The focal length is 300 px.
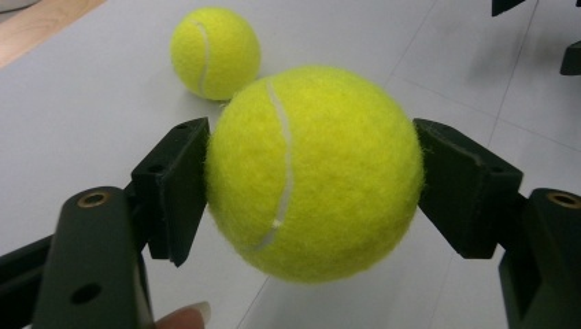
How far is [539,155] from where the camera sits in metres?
0.225

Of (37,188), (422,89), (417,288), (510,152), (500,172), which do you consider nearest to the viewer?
(500,172)

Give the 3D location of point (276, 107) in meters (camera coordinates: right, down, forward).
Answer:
(-0.004, -0.016, 0.083)

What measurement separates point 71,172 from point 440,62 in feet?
1.045

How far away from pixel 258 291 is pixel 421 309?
9.5 centimetres

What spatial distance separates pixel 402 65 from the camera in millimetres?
271

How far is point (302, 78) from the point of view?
8.8 centimetres

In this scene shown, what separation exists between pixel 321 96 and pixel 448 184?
0.153 ft

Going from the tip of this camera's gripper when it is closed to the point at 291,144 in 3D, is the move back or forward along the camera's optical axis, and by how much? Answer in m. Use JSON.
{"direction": "back", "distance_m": 0.029}

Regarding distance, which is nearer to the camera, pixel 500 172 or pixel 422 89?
pixel 500 172

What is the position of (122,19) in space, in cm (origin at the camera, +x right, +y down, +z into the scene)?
(-17.2, -14.8, 30.3)

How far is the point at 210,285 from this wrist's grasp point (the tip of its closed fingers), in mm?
114

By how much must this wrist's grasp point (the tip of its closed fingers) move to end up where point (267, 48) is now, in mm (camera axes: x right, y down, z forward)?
(-26, -104, 171)

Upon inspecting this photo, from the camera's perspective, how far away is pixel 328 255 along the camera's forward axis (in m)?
0.081

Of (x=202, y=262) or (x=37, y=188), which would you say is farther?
(x=37, y=188)

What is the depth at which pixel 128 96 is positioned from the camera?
24.9 centimetres

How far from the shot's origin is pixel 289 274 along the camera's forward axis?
8.7cm

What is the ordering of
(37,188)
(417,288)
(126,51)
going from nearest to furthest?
(417,288)
(37,188)
(126,51)

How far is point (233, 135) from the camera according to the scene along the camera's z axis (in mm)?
87

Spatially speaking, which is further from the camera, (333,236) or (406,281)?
(406,281)

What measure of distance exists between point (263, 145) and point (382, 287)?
5.45 inches

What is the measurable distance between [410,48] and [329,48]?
0.078 metres

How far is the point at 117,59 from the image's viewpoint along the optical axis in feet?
0.893

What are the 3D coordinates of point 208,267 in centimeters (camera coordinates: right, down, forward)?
(-4.9, 6.3, 18.0)

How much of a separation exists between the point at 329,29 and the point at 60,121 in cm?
25.1

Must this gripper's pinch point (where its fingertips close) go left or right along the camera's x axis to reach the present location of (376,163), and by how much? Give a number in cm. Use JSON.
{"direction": "right", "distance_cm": 1.8}

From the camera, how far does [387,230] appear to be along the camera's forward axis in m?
0.083
